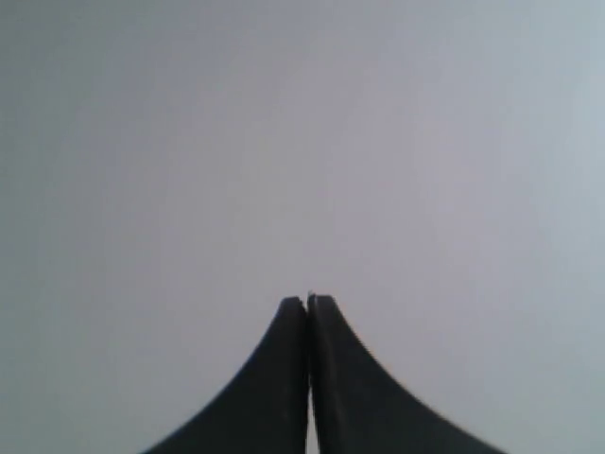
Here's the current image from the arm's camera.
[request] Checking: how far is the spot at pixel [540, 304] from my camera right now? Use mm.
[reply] about 480 millimetres
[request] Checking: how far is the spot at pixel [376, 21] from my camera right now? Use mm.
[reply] about 478 millimetres
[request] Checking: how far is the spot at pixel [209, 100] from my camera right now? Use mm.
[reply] about 495 millimetres
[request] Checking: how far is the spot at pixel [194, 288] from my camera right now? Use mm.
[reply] about 504 millimetres
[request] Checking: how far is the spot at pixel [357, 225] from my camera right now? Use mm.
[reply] about 490 millimetres
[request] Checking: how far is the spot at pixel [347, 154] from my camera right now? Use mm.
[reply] about 487 millimetres
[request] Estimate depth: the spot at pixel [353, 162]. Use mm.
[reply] about 487 millimetres
